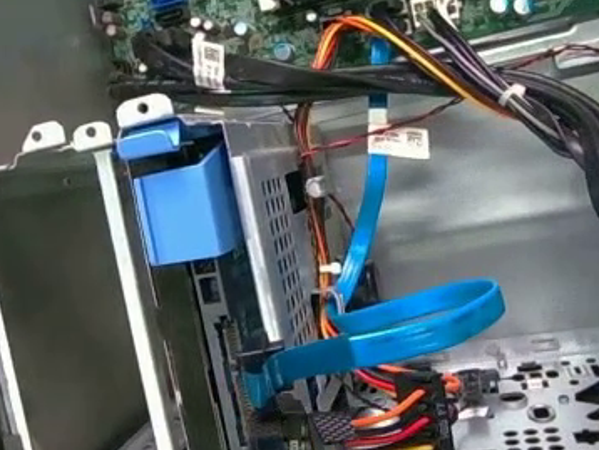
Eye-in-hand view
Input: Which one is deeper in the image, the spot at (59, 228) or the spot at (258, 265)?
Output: Depth comparison of the spot at (258, 265) and the spot at (59, 228): the farther is the spot at (59, 228).
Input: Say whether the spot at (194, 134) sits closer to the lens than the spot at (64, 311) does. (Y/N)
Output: Y
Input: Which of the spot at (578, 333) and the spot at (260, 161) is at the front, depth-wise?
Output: Of the spot at (578, 333) and the spot at (260, 161), nearest the camera position is the spot at (260, 161).
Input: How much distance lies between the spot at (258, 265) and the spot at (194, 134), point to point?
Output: As the crow flies, the spot at (258, 265) to the spot at (194, 134) is 43 mm.
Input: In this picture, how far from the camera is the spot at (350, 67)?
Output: The spot at (350, 67) appears at a camera distance of 258 mm.
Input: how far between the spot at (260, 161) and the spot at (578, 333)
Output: The distance separating the spot at (260, 161) and the spot at (578, 333) is roughly 193 mm.
